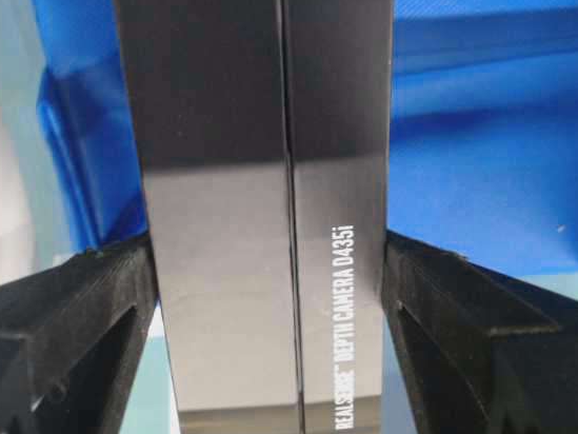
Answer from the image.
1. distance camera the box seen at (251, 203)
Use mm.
Around 140 millimetres
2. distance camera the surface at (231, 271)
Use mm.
Around 148 millimetres
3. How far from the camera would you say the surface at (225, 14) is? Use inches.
Around 4.7 inches
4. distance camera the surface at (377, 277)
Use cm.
Around 15.4 centimetres
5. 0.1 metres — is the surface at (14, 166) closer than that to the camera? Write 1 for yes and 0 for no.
0
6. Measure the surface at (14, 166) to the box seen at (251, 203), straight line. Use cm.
Around 6.9 centimetres
